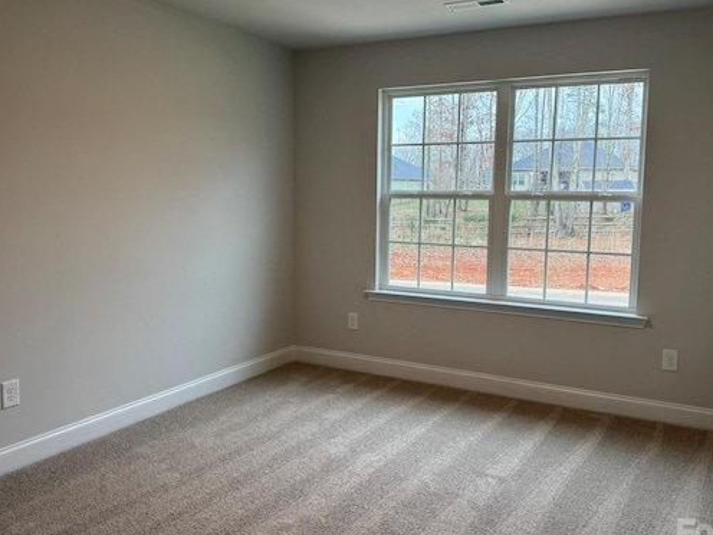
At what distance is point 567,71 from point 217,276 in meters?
2.55

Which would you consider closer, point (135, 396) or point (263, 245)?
point (135, 396)

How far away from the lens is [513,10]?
353 cm

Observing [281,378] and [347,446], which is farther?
[281,378]

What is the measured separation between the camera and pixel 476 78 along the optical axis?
403cm

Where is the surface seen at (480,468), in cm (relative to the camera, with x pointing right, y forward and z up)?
(60, 304, -97)

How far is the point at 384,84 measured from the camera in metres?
4.36

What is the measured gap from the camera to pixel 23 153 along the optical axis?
2902mm

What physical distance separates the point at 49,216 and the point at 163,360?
1.13 m

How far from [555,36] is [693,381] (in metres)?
2.20

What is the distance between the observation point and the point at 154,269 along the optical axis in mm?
3650

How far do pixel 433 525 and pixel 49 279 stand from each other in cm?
212

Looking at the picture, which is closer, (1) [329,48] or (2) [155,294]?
(2) [155,294]

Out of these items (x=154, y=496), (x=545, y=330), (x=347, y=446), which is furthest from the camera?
(x=545, y=330)

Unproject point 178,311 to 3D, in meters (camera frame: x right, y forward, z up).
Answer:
(-1.09, 3.85, -0.27)

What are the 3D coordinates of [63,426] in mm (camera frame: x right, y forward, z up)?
(-1481, 3203, -804)

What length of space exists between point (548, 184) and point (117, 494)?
2976mm

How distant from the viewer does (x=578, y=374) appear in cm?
390

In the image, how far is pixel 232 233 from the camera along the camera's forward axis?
4212 mm

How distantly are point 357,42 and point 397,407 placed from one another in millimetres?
2504

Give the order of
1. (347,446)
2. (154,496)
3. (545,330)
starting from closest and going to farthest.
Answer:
(154,496) < (347,446) < (545,330)

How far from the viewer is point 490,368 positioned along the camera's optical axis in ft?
13.7

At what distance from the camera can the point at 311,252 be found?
188 inches
